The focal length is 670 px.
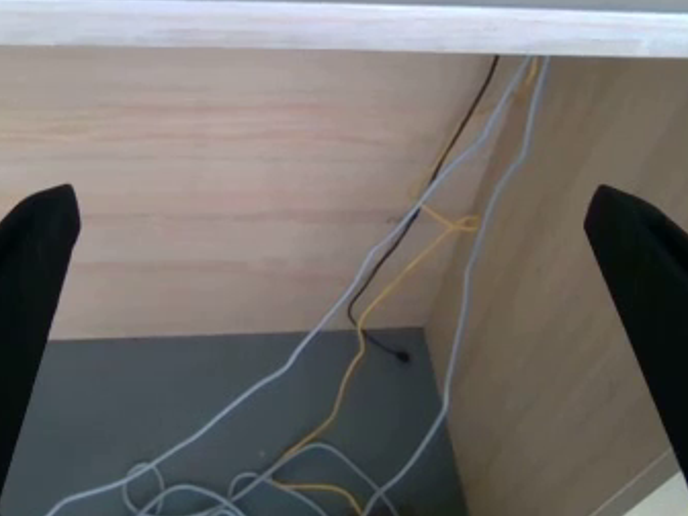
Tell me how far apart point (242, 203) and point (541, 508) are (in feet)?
1.817

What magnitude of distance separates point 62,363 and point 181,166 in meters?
0.447

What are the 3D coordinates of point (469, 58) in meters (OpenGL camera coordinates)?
(0.147, 0.239, -0.830)

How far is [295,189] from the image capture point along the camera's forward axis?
959 millimetres

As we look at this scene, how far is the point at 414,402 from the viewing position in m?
1.173

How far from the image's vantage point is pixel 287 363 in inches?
46.31

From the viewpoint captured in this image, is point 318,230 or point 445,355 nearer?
point 318,230

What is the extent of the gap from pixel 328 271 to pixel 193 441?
34.6cm

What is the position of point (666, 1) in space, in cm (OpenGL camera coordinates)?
(12.2, 9.8, -26.9)

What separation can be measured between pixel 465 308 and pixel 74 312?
0.631m

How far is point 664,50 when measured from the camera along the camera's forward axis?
278 millimetres

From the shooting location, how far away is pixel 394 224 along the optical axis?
104.0 centimetres

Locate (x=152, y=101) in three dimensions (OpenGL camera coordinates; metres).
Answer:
(-0.238, 0.190, -0.809)

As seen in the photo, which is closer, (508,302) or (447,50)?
(447,50)

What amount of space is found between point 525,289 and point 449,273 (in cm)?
24.2

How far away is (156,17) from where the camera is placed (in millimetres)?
231

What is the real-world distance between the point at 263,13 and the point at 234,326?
0.990 m

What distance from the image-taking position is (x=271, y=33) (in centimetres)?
24.5

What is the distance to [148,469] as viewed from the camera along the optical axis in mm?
1044

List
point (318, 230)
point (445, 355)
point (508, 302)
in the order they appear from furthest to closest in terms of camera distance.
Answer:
1. point (445, 355)
2. point (318, 230)
3. point (508, 302)

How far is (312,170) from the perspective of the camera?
935 millimetres

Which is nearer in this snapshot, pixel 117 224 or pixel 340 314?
pixel 117 224

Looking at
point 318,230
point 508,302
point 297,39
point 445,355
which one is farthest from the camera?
point 445,355
